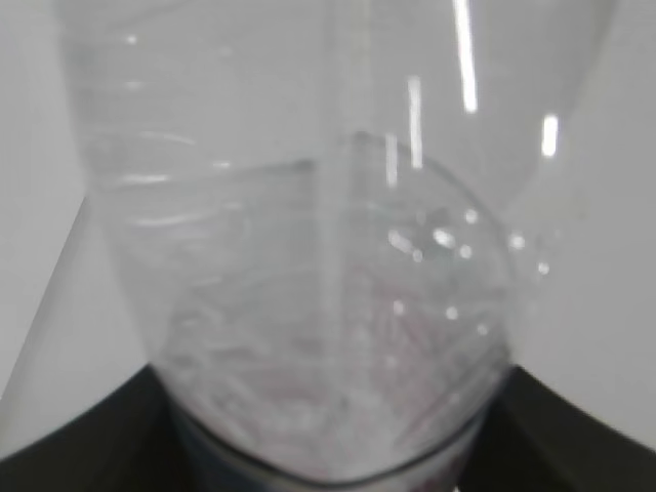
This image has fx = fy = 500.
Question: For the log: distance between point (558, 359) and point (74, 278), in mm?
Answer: 421 mm

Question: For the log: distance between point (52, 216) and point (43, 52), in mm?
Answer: 151 mm

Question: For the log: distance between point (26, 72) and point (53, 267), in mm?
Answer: 181 mm

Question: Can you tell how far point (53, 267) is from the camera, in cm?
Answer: 49.3 cm

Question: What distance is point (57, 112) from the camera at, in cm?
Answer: 46.9 cm

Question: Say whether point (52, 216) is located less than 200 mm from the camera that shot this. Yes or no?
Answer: no

